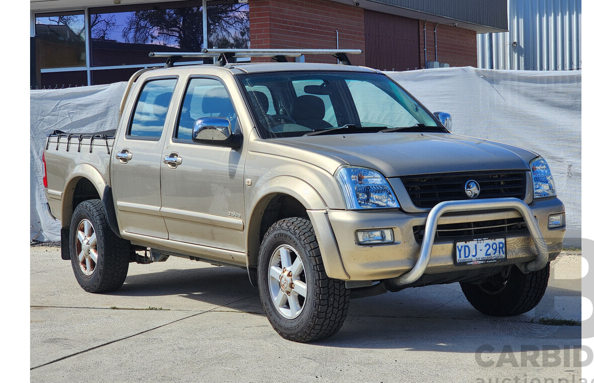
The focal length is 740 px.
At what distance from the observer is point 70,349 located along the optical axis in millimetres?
5228

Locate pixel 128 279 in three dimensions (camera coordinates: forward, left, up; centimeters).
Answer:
(807, 184, -96)

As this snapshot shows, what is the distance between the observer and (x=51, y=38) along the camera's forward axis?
1659cm

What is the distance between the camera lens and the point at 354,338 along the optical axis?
5193 mm

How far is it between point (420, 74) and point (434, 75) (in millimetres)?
185

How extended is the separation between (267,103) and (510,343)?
8.18 feet

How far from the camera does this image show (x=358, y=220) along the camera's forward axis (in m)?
4.54

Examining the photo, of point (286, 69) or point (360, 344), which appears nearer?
point (360, 344)

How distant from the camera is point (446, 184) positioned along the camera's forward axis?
4770 mm

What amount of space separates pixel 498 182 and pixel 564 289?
7.23 feet

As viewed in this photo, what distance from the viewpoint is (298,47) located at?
15.1 m

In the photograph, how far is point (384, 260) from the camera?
458 centimetres

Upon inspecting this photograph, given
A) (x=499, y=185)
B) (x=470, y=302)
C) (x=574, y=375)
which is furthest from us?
(x=470, y=302)

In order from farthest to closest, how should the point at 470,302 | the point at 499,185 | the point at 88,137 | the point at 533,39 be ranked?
the point at 533,39 > the point at 88,137 > the point at 470,302 > the point at 499,185

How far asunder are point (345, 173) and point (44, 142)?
7.13 metres

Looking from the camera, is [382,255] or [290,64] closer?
[382,255]

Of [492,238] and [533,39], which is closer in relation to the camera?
[492,238]

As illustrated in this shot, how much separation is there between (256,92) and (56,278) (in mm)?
3754

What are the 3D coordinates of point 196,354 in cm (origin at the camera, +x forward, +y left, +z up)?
(492, 66, -108)

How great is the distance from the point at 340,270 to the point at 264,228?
3.48ft

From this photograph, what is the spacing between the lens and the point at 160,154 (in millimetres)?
6275

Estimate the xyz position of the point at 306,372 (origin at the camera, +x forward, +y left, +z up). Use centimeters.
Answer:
(444, -6, -108)

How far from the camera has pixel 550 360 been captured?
4.49 meters
